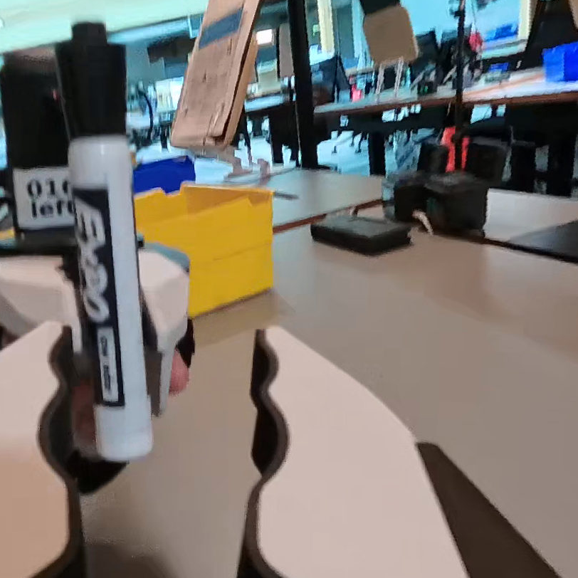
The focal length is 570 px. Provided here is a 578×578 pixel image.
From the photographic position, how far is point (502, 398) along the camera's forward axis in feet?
1.262

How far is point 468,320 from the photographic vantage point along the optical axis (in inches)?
19.78

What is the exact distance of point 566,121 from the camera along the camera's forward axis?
216.2cm

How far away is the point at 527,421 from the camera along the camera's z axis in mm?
357

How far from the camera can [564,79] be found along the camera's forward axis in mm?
2276

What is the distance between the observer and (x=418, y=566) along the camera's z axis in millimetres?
75

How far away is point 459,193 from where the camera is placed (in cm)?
72.4

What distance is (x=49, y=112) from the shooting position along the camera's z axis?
0.255 meters
